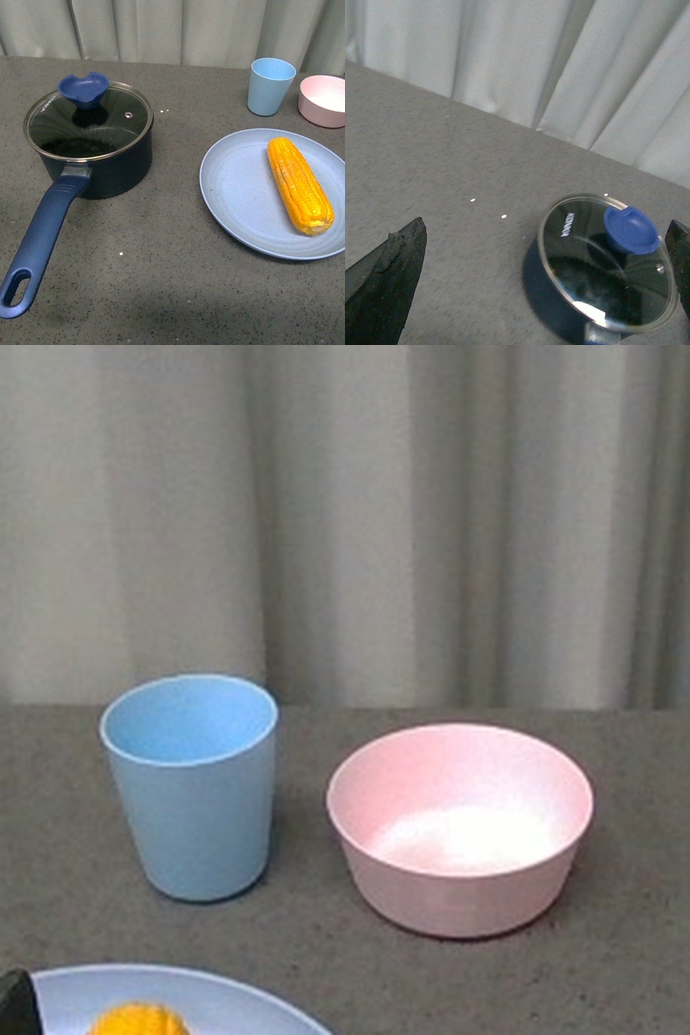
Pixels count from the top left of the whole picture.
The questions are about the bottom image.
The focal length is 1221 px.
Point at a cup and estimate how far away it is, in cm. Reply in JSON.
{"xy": [194, 783], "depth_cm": 51.0}
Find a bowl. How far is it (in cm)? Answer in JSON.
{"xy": [459, 822], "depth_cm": 60.1}
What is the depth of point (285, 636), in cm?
72.2
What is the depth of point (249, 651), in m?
0.713
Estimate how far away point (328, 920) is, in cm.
54.3
